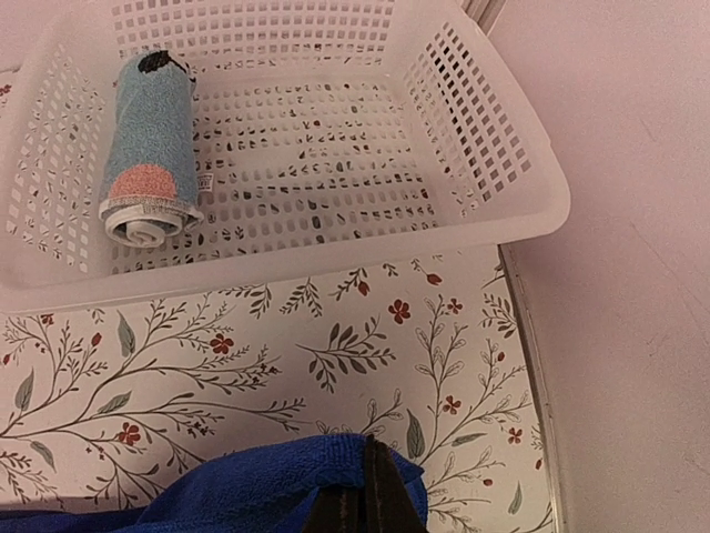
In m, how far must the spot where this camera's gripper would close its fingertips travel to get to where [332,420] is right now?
0.151

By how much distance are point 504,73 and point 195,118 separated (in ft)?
0.840

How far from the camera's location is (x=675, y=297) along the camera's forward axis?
0.194m

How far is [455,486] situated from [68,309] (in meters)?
0.260

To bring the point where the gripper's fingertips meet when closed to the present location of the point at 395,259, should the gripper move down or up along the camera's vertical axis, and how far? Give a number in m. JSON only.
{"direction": "up", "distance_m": 0.054}

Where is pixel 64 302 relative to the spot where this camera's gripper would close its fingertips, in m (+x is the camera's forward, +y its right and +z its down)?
(0.034, -0.126, -0.036)

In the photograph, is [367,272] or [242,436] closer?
[242,436]

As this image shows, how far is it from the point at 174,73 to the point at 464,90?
222 millimetres

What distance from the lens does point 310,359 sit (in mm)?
246

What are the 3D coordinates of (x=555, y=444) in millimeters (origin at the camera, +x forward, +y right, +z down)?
(293, 185, 169)

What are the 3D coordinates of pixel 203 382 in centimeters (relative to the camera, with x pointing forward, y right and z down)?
(22.4, -10.0, 7.7)

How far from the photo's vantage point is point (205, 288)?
0.480 feet

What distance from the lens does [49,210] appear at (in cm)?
18.0

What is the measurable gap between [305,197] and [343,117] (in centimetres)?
9.2

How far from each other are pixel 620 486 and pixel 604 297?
164 millimetres

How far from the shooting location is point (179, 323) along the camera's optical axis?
0.234 meters

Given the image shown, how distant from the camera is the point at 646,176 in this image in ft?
0.689

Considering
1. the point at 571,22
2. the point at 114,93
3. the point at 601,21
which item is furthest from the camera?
the point at 114,93

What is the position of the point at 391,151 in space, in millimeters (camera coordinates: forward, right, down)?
(321, 30, -98)

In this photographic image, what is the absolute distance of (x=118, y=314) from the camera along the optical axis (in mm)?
225

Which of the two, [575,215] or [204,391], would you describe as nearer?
[204,391]

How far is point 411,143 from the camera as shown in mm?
327

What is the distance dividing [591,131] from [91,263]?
1.289ft

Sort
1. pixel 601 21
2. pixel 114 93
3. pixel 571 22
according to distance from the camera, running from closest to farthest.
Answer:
pixel 601 21
pixel 571 22
pixel 114 93

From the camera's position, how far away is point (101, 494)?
17.7 centimetres

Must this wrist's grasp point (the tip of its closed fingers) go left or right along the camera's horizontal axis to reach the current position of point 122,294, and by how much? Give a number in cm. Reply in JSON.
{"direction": "left", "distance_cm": 9.8}
